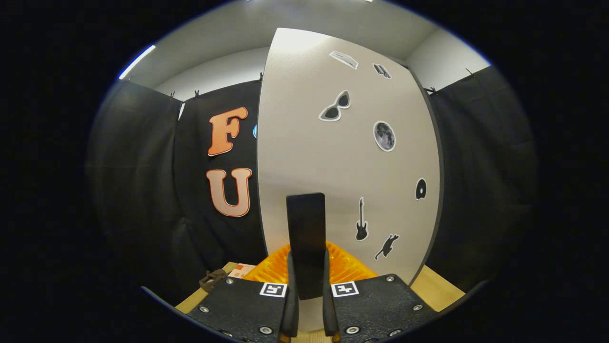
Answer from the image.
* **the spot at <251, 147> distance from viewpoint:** 79.7 cm
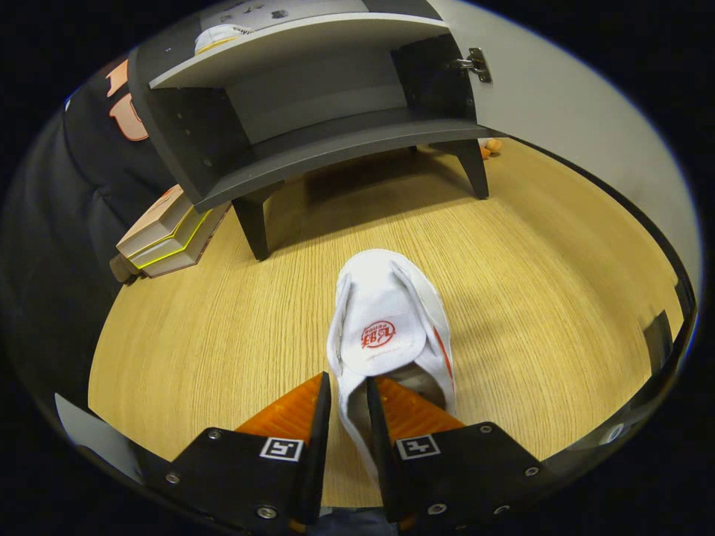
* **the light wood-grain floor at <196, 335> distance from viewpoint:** 25.3 cm
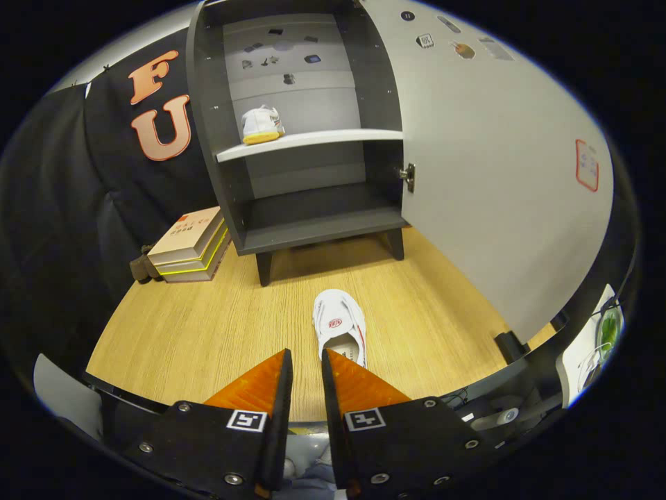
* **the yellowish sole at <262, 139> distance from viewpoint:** 33.0 cm
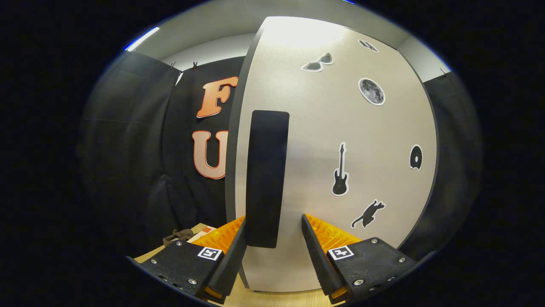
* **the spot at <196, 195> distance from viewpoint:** 85.1 cm
